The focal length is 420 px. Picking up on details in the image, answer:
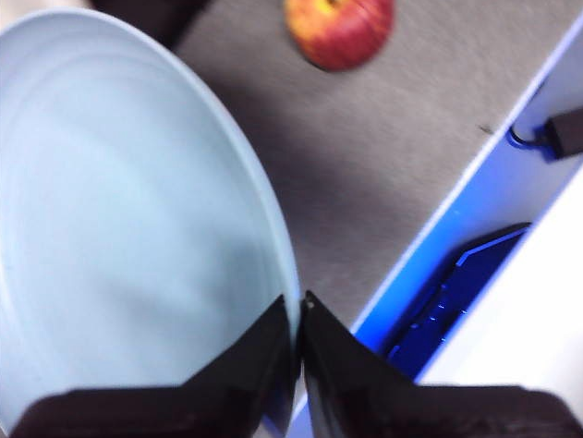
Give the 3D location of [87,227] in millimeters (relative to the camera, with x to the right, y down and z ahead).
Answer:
(-92, 4, 192)

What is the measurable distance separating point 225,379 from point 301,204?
240 mm

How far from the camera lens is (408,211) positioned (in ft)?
0.968

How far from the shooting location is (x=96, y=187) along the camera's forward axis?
0.185m

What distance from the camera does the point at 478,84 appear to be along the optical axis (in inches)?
11.78

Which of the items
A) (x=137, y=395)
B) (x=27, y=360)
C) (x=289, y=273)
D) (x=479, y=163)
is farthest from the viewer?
(x=479, y=163)

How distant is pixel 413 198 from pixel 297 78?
5.29 inches

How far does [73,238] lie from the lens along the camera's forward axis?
196 mm

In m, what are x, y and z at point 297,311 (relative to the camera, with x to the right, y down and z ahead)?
(0.002, 0.026, 0.115)

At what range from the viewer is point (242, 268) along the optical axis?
156mm

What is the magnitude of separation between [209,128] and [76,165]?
80mm

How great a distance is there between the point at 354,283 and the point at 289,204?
0.076m

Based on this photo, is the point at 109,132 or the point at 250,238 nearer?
the point at 250,238

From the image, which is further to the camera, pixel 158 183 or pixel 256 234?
pixel 158 183

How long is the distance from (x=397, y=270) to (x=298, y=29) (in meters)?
0.177

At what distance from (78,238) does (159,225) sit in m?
0.049

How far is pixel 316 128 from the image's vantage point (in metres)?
0.324

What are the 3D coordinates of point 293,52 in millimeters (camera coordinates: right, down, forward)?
(2, -137, 345)

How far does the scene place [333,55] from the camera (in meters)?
0.291

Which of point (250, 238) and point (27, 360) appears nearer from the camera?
point (250, 238)

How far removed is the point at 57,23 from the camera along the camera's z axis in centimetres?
15.1

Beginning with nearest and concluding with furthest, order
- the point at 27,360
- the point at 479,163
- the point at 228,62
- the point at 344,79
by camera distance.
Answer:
the point at 27,360 → the point at 479,163 → the point at 344,79 → the point at 228,62

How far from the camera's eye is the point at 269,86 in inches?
13.50
